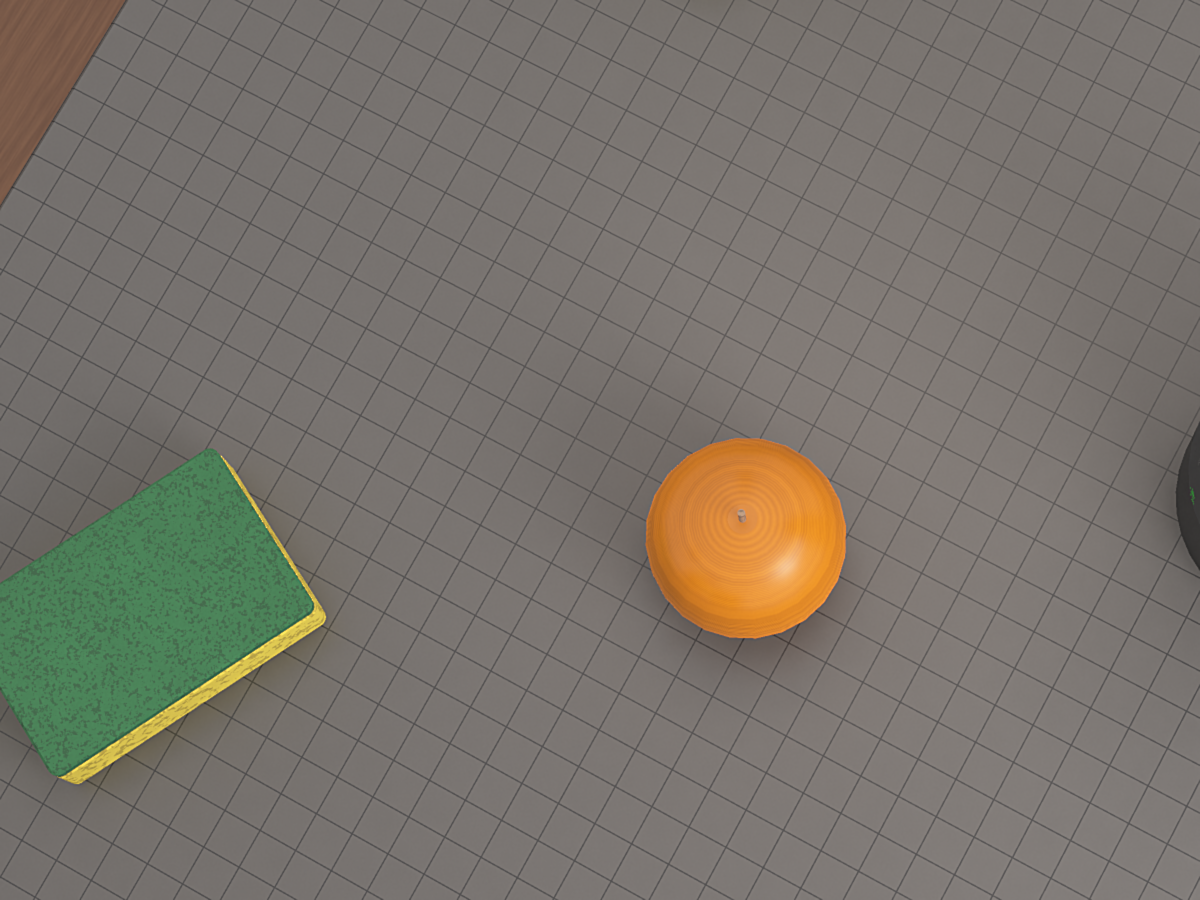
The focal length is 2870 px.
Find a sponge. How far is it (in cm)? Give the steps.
Location: (146, 617)
Opposite edges: (82, 529), (197, 706)
Size in pixels = sqrt((197 - 82)^2 + (706 - 529)^2) = 211 px
Real size: about 7.3 cm
Distance from the camera = focal length * real size / size in pixels = 2870 * 7.3 / 211 = 99.3 cm
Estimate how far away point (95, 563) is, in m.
0.994
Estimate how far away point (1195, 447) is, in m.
0.940
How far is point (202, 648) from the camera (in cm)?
98.4
